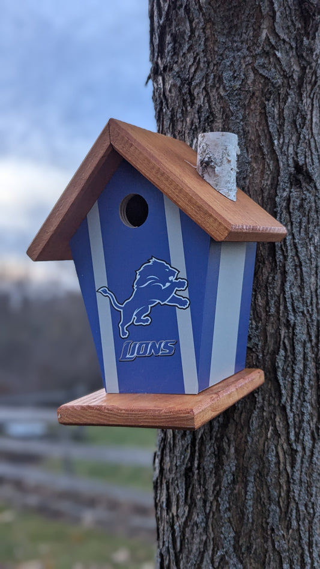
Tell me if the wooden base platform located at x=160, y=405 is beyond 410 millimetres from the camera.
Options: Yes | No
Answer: Yes
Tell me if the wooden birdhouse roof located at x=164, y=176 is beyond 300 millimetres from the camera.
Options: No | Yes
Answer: Yes
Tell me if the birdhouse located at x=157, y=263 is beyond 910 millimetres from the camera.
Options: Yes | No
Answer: No
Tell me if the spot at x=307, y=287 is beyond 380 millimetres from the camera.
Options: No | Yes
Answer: Yes
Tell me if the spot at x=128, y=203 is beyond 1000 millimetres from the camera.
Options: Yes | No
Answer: No
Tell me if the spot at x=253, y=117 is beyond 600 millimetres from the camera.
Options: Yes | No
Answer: Yes
